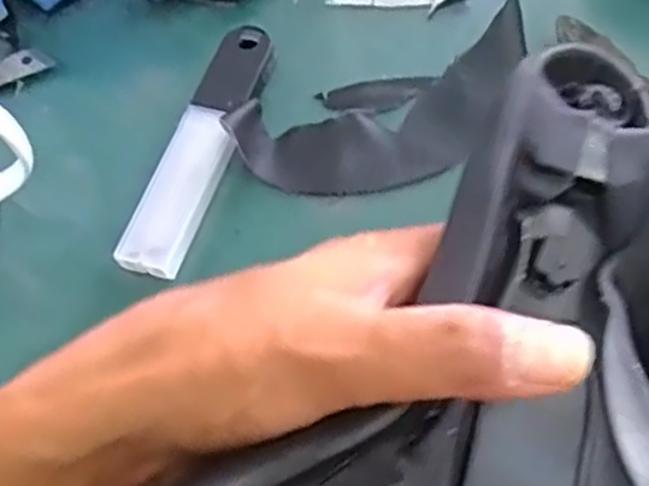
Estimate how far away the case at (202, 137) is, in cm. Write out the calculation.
Edges: (256, 26), (138, 273)
Physical span ≈ 12.1 cm
Span in pixels = √((256 − 138)² + (273 − 26)²) = 274 px
Focal length ≈ 800 px
Distance = focal length × physical span / span in pixels = 800 × 12.1 / 274 = 35.3 cm
